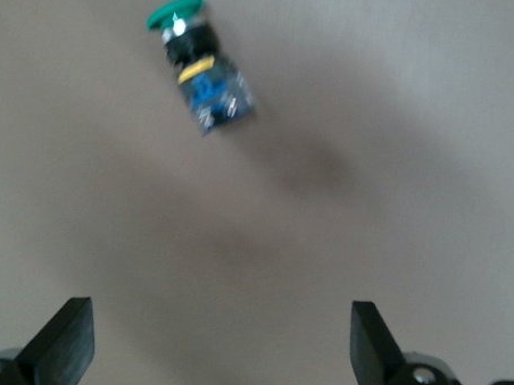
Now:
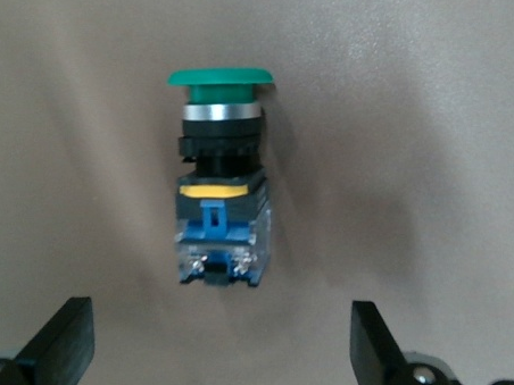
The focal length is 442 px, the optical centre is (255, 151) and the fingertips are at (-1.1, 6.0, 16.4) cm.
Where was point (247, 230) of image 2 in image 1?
[225, 84]
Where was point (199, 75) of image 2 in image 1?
[161, 11]
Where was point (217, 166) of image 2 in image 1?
[193, 57]
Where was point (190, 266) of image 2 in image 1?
[205, 121]
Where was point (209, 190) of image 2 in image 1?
[193, 70]
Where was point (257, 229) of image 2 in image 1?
[233, 87]
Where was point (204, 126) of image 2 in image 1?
[175, 41]
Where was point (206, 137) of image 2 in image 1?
[180, 46]
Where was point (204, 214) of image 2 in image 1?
[197, 87]
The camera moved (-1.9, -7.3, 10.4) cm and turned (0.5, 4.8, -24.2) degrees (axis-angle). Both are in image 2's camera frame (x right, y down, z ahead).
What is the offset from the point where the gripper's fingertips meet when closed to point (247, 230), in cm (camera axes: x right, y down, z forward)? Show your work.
Match in image 1: (225, 84)
Lens distortion: small
Corrected for the turn = (225, 84) rotated by (-0.5, -4.8, 24.2) degrees = (218, 73)
Parallax in y = 73 − 230 = -157 px
Pixels from centre = 73 − 151 = -78 px
Depth = (focal length × move down − pixels from centre × move ahead) ÷ parallax = (442 × (-7.3) − (-78) × 10.4) ÷ (-157) = (-3226.6 − (-811.2)) ÷ (-157) = -2415.4 ÷ (-157) = 15.4 cm
Right of the camera = (x − centre x) × depth ÷ focal length = (247 − 255) × 15.4 ÷ 442 = -0.3 cm
Down from the camera = (y − centre y) × depth ÷ focal length = (230 − 151) × 15.4 ÷ 442 = 2.8 cm
From the fingertips = (right, down, depth) − fingertips = (-0.3, 2.8, 15.4) − (-1.1, 6.0, 16.4) = (0.8, -3.2, -1.0) cm
Would the fingertips close on that exact spot? no
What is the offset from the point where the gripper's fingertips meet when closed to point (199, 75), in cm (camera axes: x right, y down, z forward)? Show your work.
Match in image 1: (161, 11)
Lens distortion: small
Corrected for the turn = (161, 11) rotated by (-0.5, -4.8, 24.2) degrees = (189, -21)
Parallax in y = -21 − 75 = -96 px
Pixels from centre = -21 − 151 = -172 px
Depth = (focal length × move down − pixels from centre × move ahead) ÷ parallax = (442 × (-7.3) − (-172) × 10.4) ÷ (-96) = (-3226.6 − (-1788.8)) ÷ (-96) = -1437.8 ÷ (-96) = 15.0 cm
Right of the camera = (x − centre x) × depth ÷ focal length = (199 − 255) × 15.0 ÷ 442 = -1.9 cm
Down from the camera = (y − centre y) × depth ÷ focal length = (75 − 151) × 15.0 ÷ 442 = -2.6 cm
From the fingertips = (right, down, depth) − fingertips = (-1.9, -2.6, 15.0) − (-1.1, 6.0, 16.4) = (-0.8, -8.6, -1.4) cm
Would the fingertips close on that exact spot? no
